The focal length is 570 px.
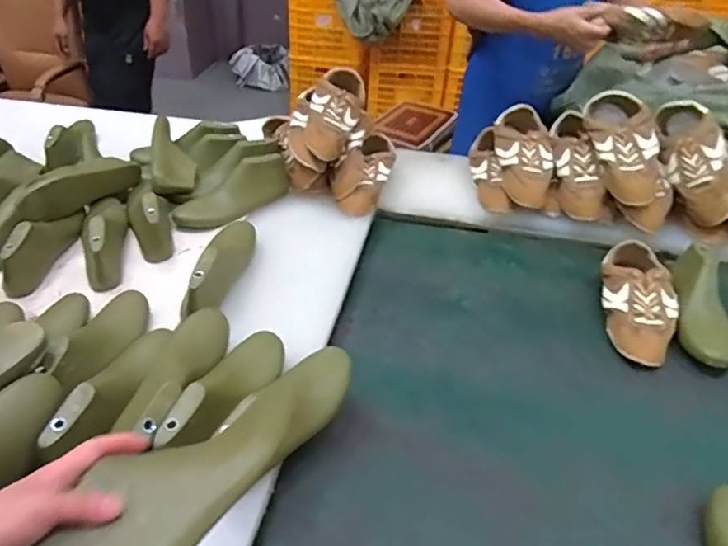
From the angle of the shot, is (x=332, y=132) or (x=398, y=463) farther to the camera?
(x=332, y=132)

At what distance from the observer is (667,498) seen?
74.7 cm

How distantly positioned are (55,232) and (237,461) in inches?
29.37

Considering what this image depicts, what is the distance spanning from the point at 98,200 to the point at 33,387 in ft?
1.70

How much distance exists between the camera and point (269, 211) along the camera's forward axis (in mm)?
1128

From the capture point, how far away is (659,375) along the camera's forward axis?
91.9cm

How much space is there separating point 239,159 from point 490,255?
530mm

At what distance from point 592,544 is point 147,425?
52.6 cm

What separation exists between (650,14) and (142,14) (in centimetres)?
156.3

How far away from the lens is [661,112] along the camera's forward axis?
1207mm

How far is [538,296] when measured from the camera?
1.05 metres

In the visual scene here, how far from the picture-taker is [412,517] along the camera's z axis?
69.7 cm

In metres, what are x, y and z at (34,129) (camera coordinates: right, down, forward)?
(-0.927, -0.403, 1.516)

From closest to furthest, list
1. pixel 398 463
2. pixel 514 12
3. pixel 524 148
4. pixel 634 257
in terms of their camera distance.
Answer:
pixel 398 463 → pixel 634 257 → pixel 524 148 → pixel 514 12

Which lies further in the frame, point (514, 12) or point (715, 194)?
point (514, 12)

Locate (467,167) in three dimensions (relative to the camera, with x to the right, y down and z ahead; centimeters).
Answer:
(22.1, -23.1, 129.4)

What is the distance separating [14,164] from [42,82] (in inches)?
41.26

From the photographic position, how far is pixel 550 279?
109.5 cm

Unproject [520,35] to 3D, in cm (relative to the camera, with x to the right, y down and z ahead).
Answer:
(38.7, -59.7, 151.3)

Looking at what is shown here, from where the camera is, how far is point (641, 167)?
1.12 metres

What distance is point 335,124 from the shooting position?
1.13m

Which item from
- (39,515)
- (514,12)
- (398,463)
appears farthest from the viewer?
(514,12)

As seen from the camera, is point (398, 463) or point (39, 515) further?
point (398, 463)
